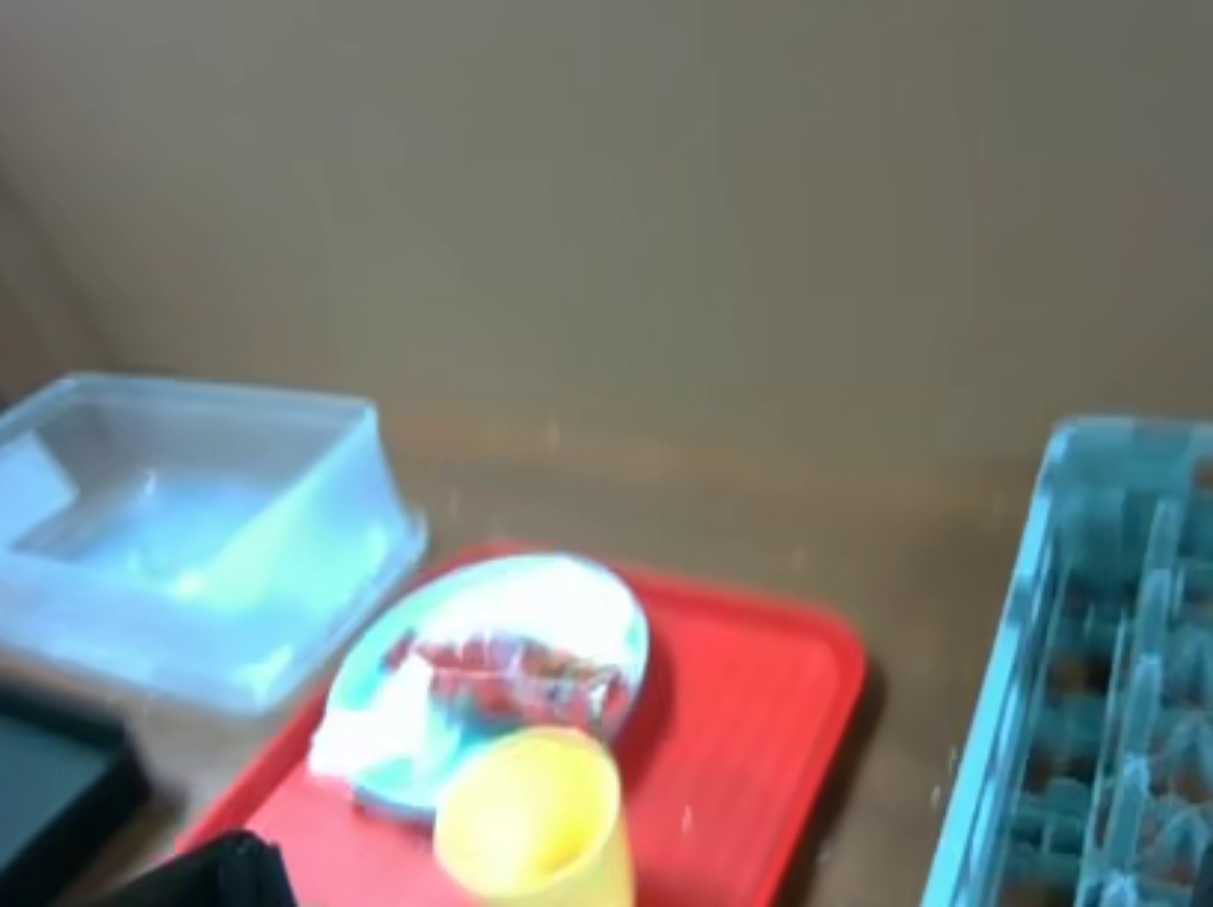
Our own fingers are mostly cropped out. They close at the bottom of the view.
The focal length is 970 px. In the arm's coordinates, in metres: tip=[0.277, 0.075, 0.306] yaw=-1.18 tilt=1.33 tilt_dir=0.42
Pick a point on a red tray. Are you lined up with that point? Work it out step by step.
Red tray: at (728, 742)
Going straight down, the gripper lands: below the picture
Offset right in the picture ~ -0.042 m
Offset up in the picture ~ 0.275 m
Picture right, in the arm's axes = (cos(yaw), sin(yaw)) = (cos(-1.18), sin(-1.18)) = (0.381, -0.925)
Picture up, in the arm's axes = (-sin(yaw), cos(yaw)) = (0.925, 0.381)
Move = offset right * picture right + offset up * picture up = -0.042 * (0.381, -0.925) + 0.275 * (0.925, 0.381) = (0.238, 0.144) m
Target = tip + move = (0.277, 0.075) + (0.238, 0.144) = (0.515, 0.219) m
Distance to move = sqrt(0.238**2 + 0.144**2) = 0.278 m
Lined up (within 0.02 m)? 0.278 >= 0.02, so no
